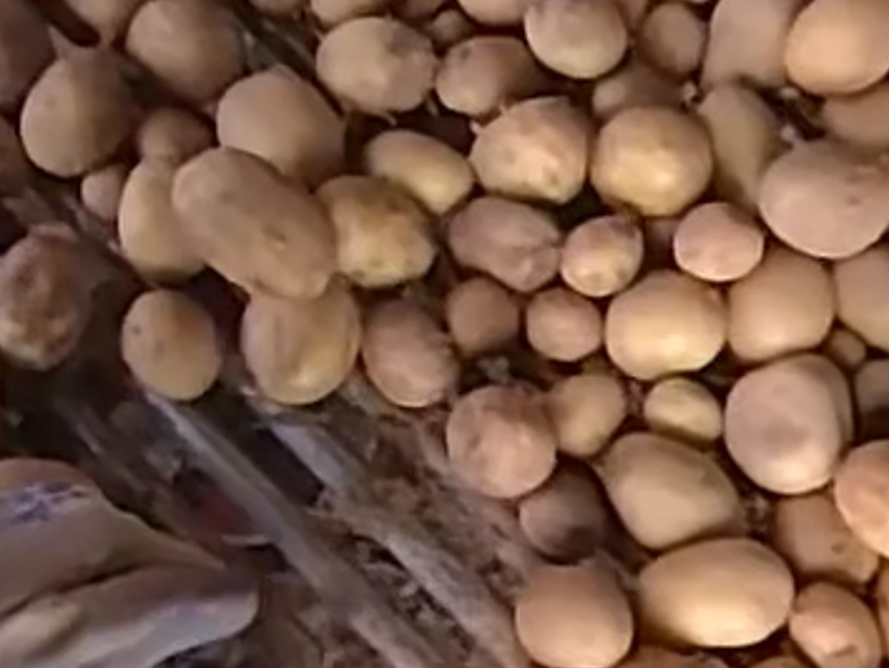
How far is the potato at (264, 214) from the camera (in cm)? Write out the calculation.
Opposite edges: (177, 170), (331, 282)
Actual span ≈ 7.6 cm
Span in the image = √((331 − 177)² + (282 − 170)²) = 190 px
Focal length ≈ 1600 px
Depth = focal length × actual span ÷ span in the image = 1600 × 7.6 ÷ 190 = 64.0 cm
